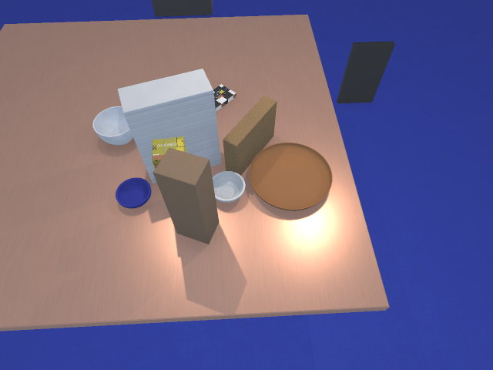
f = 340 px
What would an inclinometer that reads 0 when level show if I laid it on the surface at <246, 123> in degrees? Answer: 0
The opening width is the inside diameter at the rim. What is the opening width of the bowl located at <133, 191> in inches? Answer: 2.8
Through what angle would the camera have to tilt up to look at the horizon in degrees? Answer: 56
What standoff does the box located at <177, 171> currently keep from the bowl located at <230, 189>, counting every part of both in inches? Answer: 1.6
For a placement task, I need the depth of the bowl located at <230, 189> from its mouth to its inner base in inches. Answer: 1.1
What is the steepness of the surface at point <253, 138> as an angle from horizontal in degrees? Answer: 90
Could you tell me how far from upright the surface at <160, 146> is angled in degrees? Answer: 90
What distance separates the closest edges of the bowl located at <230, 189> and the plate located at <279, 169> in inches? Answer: 0.6
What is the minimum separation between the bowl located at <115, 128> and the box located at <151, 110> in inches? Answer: 2.7
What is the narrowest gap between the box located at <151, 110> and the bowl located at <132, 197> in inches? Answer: 0.4
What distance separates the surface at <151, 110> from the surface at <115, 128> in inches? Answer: 13.0
